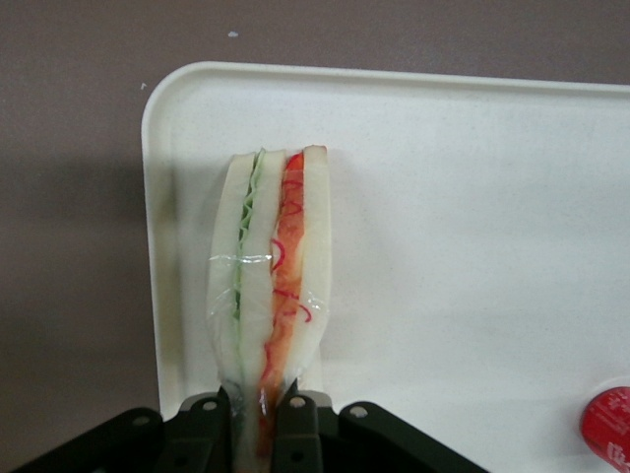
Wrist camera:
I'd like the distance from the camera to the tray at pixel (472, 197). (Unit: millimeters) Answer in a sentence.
The depth of the tray at pixel (472, 197) is 210 mm.
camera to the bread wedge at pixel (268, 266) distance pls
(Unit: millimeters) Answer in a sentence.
The camera sees the bread wedge at pixel (268, 266) at a depth of 143 mm.
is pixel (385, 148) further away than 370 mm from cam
No.
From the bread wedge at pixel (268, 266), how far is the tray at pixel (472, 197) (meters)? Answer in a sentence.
Taking depth into account, the bread wedge at pixel (268, 266) and the tray at pixel (472, 197) are 0.128 m apart.
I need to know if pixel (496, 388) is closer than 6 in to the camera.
No.
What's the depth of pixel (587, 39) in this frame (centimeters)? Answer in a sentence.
The z-distance from the camera to pixel (587, 39) is 19.6 cm.
